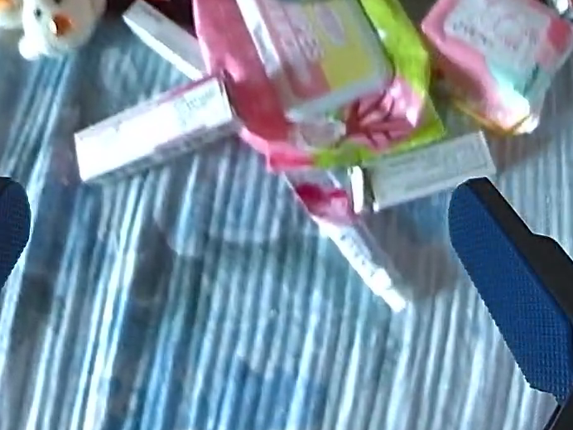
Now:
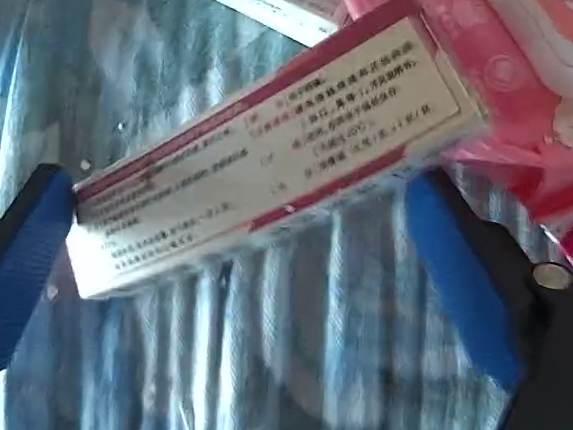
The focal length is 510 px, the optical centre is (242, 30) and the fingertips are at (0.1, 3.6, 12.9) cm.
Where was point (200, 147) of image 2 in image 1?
[140, 118]
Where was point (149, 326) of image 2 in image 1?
[107, 200]
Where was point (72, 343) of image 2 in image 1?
[69, 206]
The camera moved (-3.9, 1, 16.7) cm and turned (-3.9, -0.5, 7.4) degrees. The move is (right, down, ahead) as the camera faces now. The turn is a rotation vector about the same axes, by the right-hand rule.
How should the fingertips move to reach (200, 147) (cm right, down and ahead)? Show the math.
Same point in image 1: (140, 118)
Lens distortion: small
With the camera's turn undone = (140, 118) rotated by (3.9, 0.5, -7.4) degrees = (155, 95)
Disparity in y = 95 − 147 = -52 px
Pixels from centre = 95 − 30 = 65 px
Depth = (focal length × move down − pixels from centre × move ahead) / disparity = (510 × 1 − 65 × 16.7) / (-52) = (510 − 1085.5) / (-52) = -575.5 / (-52) = 11.1 cm
Right of the camera = (x − centre x) × depth / focal length = (200 − 242) × 11.1 / 510 = -0.9 cm
Down from the camera = (y − centre y) × depth / focal length = (147 − 30) × 11.1 / 510 = 2.5 cm
Offset = (right, down, depth) − fingertips = (-0.9, 2.5, 11.1) − (0.1, 3.6, 12.9) = (-1.0, -1.1, -1.8) cm
Between the fingers? maybe
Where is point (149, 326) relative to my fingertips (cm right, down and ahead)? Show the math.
Same point in image 1: (107, 200)
Lens distortion: too large to triangulate
Estimated depth ≈ 11.3 cm
Right of the camera ≈ -2.4 cm
Down from the camera ≈ 7.6 cm
Offset = (right, down, depth) − fingertips = (-2.4, 7.6, 11.3) − (0.1, 3.6, 12.9) = (-2.5, 4.0, -1.6) cm
Between the fingers? no
